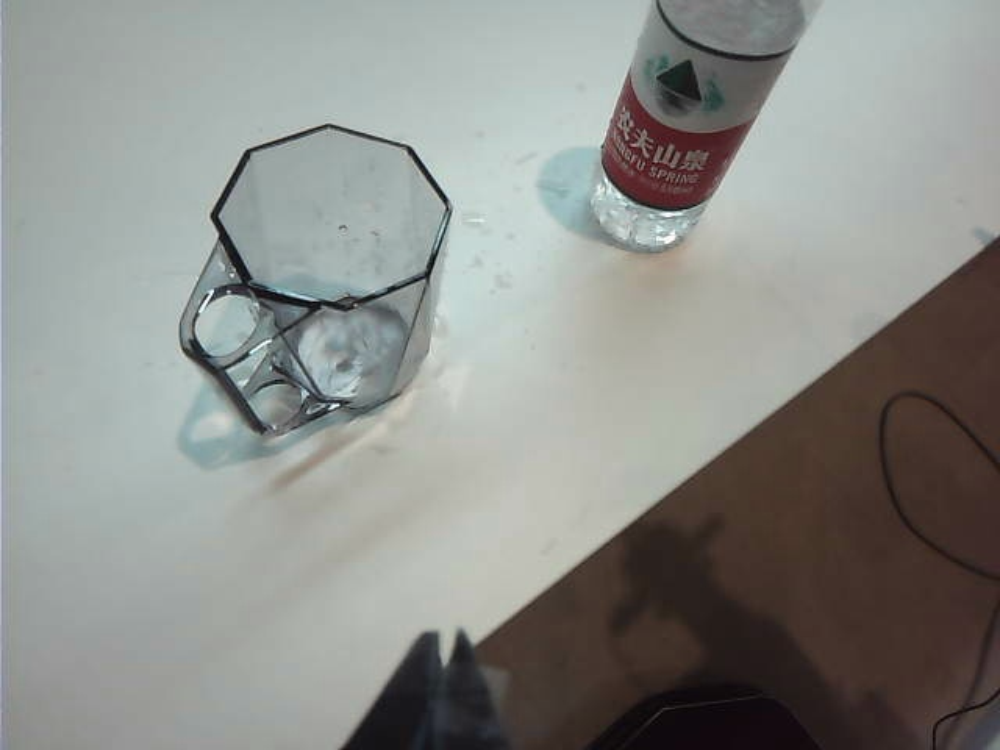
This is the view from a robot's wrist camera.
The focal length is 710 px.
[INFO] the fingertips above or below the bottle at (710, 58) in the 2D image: below
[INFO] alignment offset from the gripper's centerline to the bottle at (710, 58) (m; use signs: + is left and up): (-0.085, 0.053)
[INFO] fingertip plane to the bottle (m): 0.246
